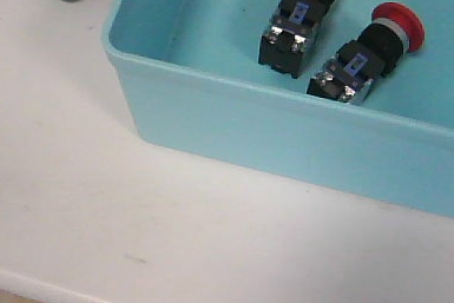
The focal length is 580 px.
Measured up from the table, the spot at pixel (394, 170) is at 5.1 centimetres.
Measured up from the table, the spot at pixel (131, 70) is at 9.1 centimetres.
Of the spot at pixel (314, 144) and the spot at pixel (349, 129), the spot at pixel (314, 144) is lower.
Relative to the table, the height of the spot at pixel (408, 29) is 4.3 centimetres.
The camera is 34.1 centimetres above the table.
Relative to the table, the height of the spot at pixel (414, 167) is 6.1 centimetres.
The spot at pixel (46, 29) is 0.0 centimetres above the table.
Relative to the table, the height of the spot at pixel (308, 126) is 7.8 centimetres.
